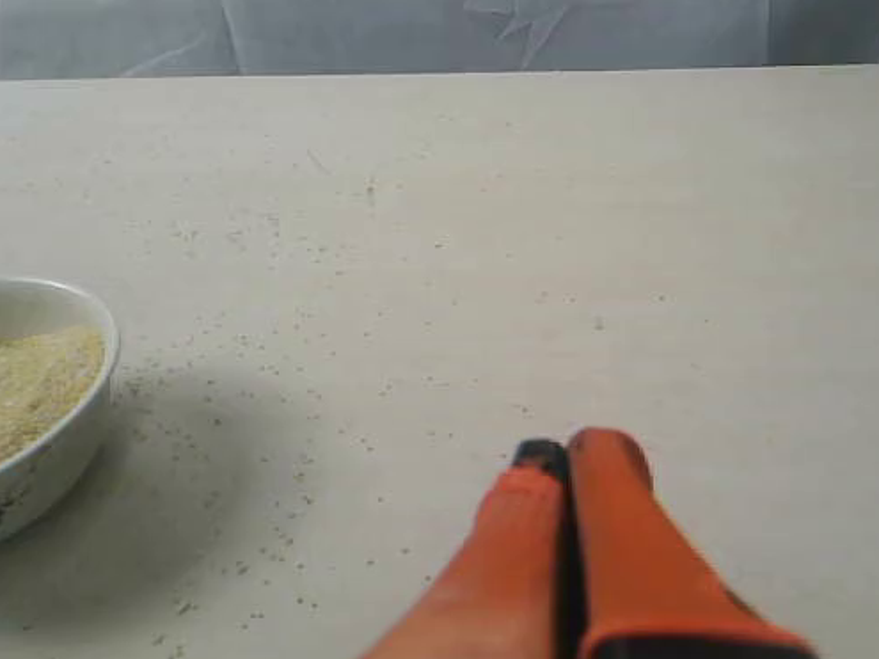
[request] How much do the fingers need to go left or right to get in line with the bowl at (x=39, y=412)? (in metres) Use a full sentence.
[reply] The lateral move that lines the hand up with the bowl at (x=39, y=412) is 0.188 metres left.
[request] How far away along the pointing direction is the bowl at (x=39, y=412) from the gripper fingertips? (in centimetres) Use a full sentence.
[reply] The approach depth from the fingertips to the bowl at (x=39, y=412) is about 18.2 centimetres.
